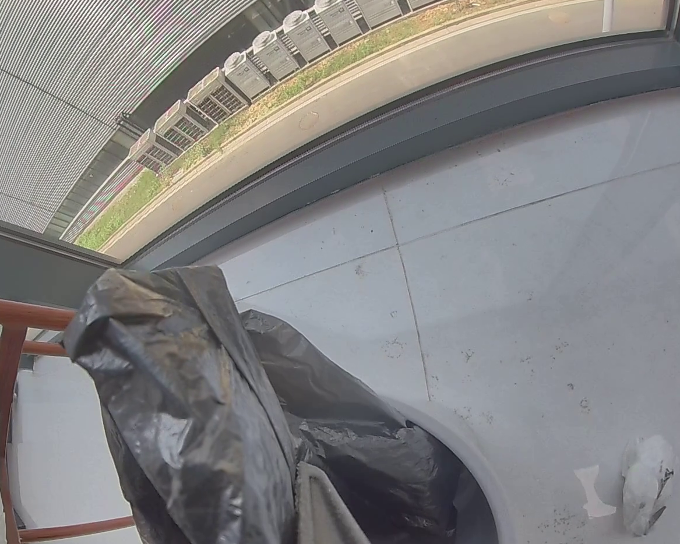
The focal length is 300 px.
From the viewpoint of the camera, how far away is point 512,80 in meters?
0.422

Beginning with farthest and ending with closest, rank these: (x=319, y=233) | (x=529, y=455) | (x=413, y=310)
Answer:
1. (x=319, y=233)
2. (x=413, y=310)
3. (x=529, y=455)

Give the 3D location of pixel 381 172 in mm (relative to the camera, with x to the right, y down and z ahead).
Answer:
(74, -174, 527)

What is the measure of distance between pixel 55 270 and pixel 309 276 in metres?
0.681

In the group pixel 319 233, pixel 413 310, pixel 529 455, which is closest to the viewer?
pixel 529 455

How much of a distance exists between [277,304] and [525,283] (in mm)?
398

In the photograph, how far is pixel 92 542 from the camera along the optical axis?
57.7 cm

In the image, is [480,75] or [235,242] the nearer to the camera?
[480,75]

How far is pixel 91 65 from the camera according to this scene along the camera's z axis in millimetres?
315

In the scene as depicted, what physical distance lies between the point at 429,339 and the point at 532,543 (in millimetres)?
310

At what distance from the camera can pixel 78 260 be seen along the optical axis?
645 millimetres

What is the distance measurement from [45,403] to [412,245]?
71.79 inches

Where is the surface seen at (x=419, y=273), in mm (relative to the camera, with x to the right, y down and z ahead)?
(117, 1, 447)

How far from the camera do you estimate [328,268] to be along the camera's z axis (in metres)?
0.515

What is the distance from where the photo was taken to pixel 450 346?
15.61 inches

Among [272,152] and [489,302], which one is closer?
[489,302]

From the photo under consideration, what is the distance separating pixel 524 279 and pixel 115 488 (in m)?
1.132

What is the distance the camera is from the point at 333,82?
1.515 feet

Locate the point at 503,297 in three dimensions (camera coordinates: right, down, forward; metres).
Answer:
(0.220, 0.029, 0.387)

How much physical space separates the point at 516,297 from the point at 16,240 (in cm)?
103.8

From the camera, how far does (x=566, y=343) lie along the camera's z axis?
0.335 meters

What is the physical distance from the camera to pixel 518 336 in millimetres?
364

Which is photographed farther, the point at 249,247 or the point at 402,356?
the point at 249,247
